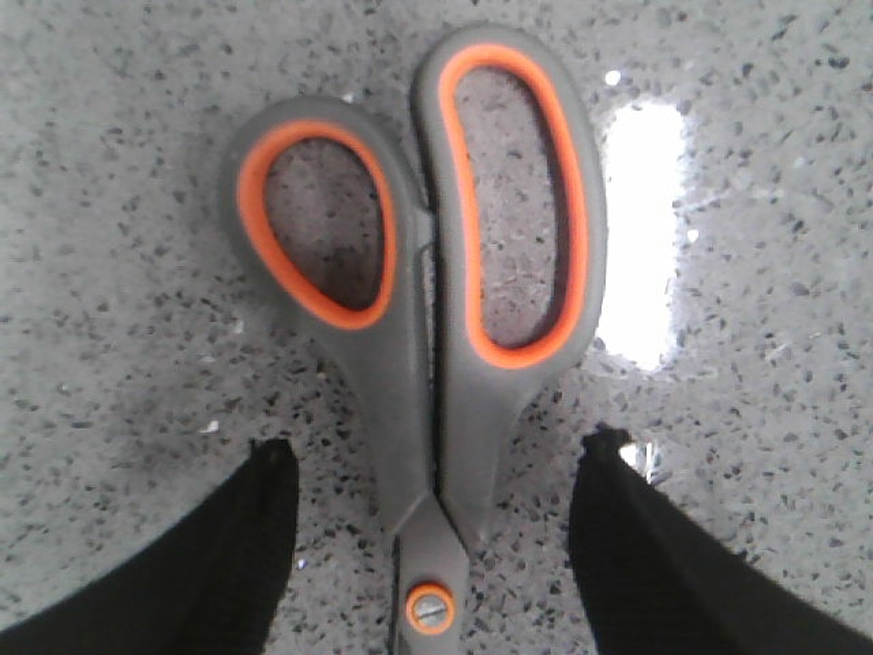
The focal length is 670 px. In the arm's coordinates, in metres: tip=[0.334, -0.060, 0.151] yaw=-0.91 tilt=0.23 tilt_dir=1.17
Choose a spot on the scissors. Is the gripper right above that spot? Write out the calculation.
Scissors: at (438, 440)
Going straight down, the gripper lands at: (447, 437)
Error right in the picture ≈ -0.001 m
Error up in the picture ≈ -0.002 m
Picture right, in the arm's axes = (cos(yaw), sin(yaw)) = (cos(-0.91), sin(-0.91)) = (0.614, -0.790)
Picture up, in the arm's axes = (-sin(yaw), cos(yaw)) = (0.790, 0.614)
Move = error right * picture right + error up * picture up = -0.001 * (0.614, -0.790) + (-0.002) * (0.790, 0.614) = (-0.002, 0.000) m
Goal = tip + move = (0.334, -0.060) + (-0.002, 0.000) = (0.332, -0.060) m
Length of the move = sqrt((-0.002)^2 + 0.000^2) = 0.002 m
Lined up (within 0.02 m)? 0.002 < 0.02, so yes
